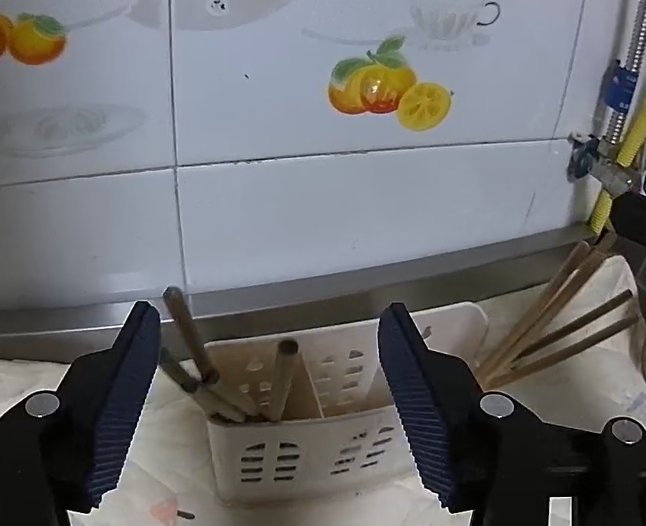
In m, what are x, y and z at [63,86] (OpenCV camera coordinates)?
(-0.148, -0.098, 0.225)

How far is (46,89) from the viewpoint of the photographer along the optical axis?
0.731 ft

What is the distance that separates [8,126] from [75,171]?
53mm

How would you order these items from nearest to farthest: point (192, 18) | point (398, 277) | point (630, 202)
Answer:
point (630, 202)
point (192, 18)
point (398, 277)

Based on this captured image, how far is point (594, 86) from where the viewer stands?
373 millimetres

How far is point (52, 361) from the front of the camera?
0.308 m

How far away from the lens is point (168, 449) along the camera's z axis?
1.155 feet

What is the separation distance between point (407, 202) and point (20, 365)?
324 mm

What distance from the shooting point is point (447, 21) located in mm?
284

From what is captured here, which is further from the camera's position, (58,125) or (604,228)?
(604,228)

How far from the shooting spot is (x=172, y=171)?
28.7cm

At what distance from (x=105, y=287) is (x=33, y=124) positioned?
0.450ft

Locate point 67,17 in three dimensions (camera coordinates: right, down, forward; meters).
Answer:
(-0.138, -0.130, 0.202)

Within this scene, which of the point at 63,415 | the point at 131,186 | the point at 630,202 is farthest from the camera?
the point at 131,186

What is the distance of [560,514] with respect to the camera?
13.20 inches

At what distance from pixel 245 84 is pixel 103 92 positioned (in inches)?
3.39

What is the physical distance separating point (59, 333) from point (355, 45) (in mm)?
288

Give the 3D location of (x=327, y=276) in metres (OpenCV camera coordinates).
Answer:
(0.004, 0.011, 0.391)

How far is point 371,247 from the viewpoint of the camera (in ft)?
1.285

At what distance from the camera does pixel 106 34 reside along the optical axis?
8.53 inches

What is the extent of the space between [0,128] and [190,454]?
283 mm

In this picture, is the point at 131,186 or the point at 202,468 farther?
the point at 202,468

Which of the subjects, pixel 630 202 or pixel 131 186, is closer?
pixel 630 202
